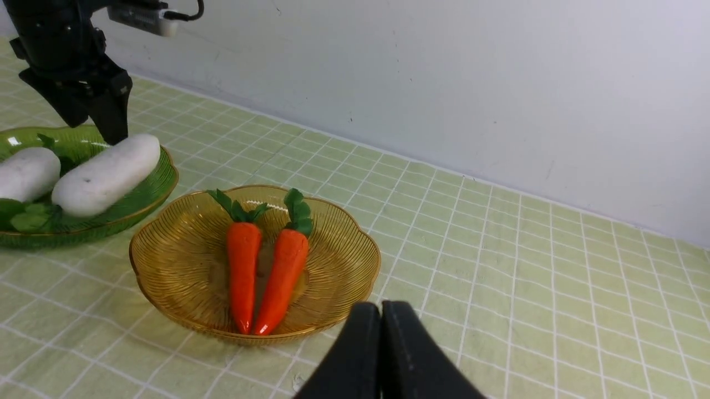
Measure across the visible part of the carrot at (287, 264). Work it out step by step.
Real size ≈ 3.4 cm
Endpoints: (273, 261), (304, 268)
Size in the image = √((304 - 273)² + (268 - 261)²) = 32 px
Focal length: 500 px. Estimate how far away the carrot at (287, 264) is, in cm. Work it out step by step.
Distance from the camera = focal length · real size / size in the image = 500 · 3.4 / 32 = 53.1 cm
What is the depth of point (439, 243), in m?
0.68
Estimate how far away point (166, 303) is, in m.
0.47
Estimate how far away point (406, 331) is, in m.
0.10
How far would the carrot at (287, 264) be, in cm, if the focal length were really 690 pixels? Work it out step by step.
Distance from the camera = focal length · real size / size in the image = 690 · 3.4 / 32 = 73.3 cm
